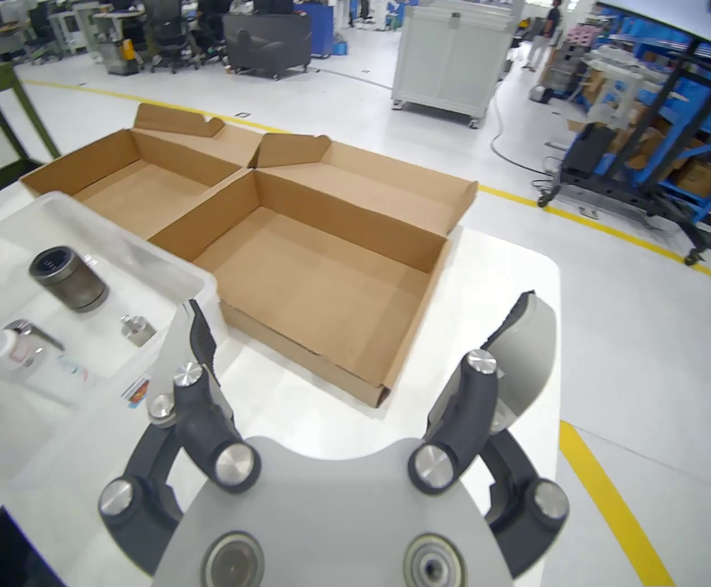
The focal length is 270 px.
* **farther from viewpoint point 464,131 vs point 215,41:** point 215,41
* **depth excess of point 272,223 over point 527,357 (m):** 0.36
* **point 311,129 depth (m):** 2.28
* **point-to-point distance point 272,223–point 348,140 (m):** 2.02
